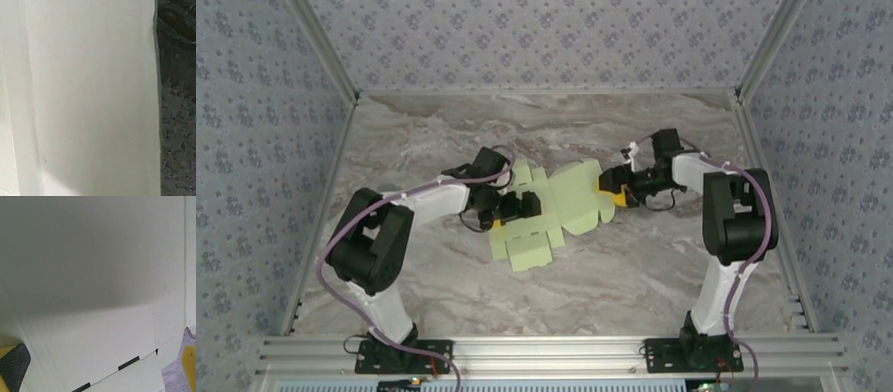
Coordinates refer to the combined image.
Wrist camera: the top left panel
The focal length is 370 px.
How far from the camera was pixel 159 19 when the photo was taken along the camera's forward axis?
0.128 m

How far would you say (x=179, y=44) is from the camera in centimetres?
12.3

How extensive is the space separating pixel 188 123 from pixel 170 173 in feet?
0.068

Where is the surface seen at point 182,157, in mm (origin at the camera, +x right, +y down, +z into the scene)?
(28, 20, 131)

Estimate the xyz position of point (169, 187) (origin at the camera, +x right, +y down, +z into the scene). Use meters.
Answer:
(0.025, 0.032, 0.137)

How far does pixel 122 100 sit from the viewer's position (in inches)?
2.78

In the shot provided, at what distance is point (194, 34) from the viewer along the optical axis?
0.119 metres

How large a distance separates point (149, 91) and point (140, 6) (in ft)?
0.050

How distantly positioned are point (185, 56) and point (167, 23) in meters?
0.012

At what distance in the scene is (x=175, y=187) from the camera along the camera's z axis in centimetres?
13.5

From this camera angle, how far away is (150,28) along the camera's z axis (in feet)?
0.225

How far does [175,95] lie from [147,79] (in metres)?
0.061

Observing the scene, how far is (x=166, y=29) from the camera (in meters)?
0.126

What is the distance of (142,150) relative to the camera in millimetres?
71
